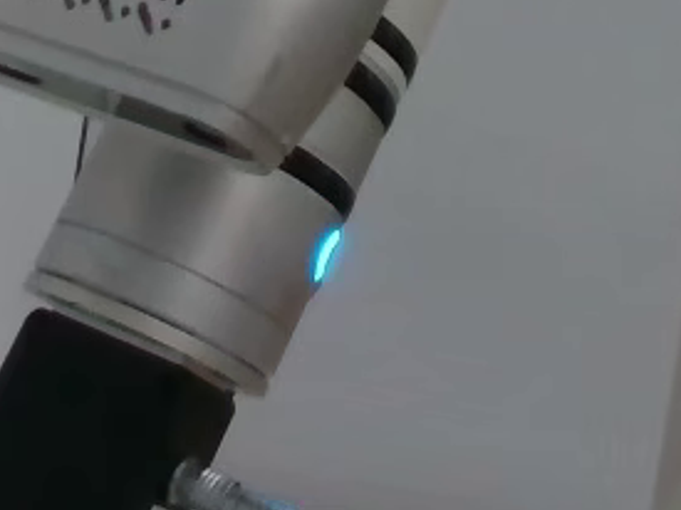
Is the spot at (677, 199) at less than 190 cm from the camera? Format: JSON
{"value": true}
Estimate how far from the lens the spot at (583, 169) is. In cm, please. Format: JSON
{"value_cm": 91.2}
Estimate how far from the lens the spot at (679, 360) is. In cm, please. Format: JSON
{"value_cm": 92.9}
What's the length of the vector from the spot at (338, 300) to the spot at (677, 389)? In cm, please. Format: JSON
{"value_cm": 21.7}
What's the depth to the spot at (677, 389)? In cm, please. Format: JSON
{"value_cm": 94.4}
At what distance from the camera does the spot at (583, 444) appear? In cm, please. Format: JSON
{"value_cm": 93.8}
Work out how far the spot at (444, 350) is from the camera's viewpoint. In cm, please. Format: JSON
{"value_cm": 93.1}
